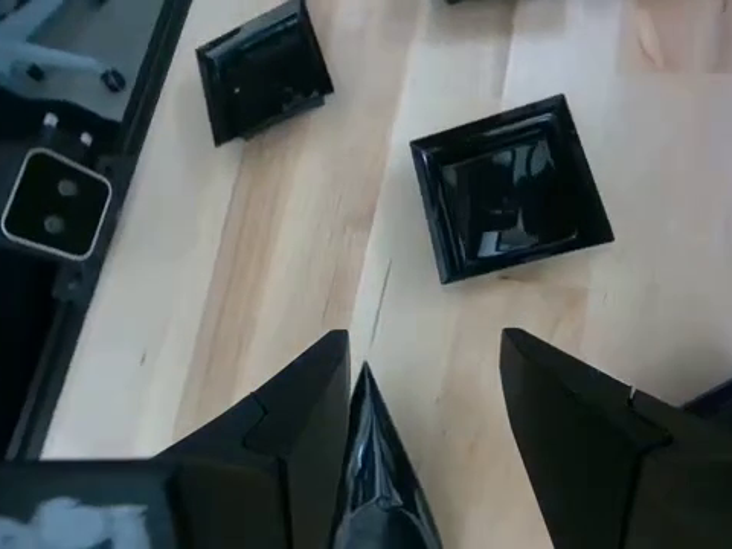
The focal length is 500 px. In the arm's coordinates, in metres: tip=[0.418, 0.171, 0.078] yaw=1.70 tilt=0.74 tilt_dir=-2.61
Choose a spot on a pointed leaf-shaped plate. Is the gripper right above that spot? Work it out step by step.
Pointed leaf-shaped plate: at (374, 458)
Spot straight below the gripper: (491, 389)
Offset right in the image ≈ -0.040 m
Offset up in the image ≈ -0.024 m
Image right, in the arm's axes = (cos(yaw), sin(yaw)) = (cos(1.70), sin(1.70)) = (-0.129, 0.992)
Image up, in the arm's axes = (-sin(yaw), cos(yaw)) = (-0.992, -0.129)
Move = offset right × image right + offset up × image up = -0.040 × (-0.129, 0.992) + (-0.024) × (-0.992, -0.129) = (0.029, -0.037) m
Goal = tip + move = (0.418, 0.171) + (0.029, -0.037) = (0.447, 0.134) m
Distance to move = √(0.029² + (-0.037)²) = 0.047 m
Lined up (within 0.02 m)? 0.047 ≥ 0.02, so no
